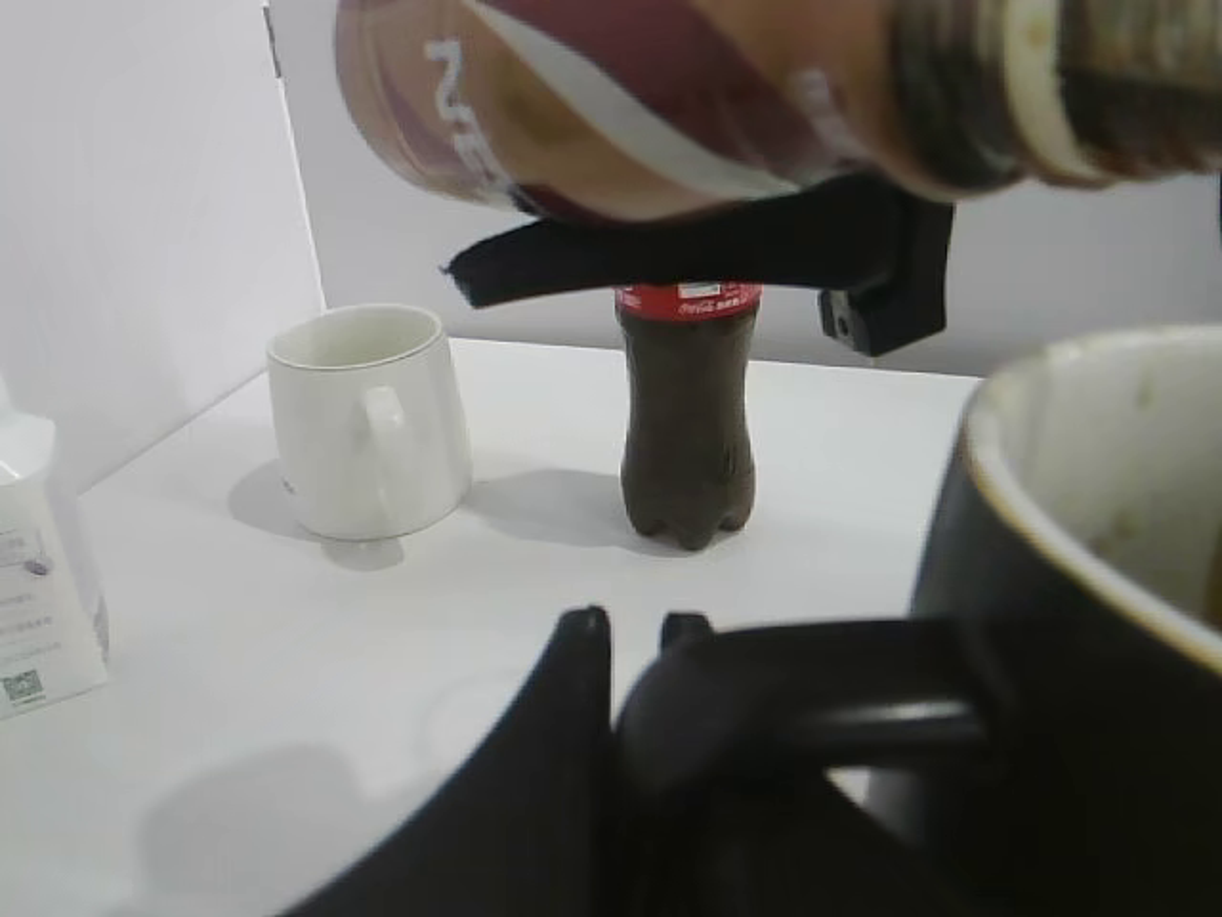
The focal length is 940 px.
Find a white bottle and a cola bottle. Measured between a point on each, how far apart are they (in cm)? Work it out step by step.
White bottle: pixel (39, 575), depth ≈ 33.6 cm
Cola bottle: pixel (686, 409), depth ≈ 40.5 cm
Offset in the image plane ≈ 24.3 cm
Depth offset = 40.5 − 33.6 = 6.9 cm
Total distance = √(offset in the image plane² + depth offset²) = √(24.3² + 6.9²) = 25.3 cm
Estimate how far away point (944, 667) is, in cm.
7.4
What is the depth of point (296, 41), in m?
0.629
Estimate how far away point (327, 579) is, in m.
0.422
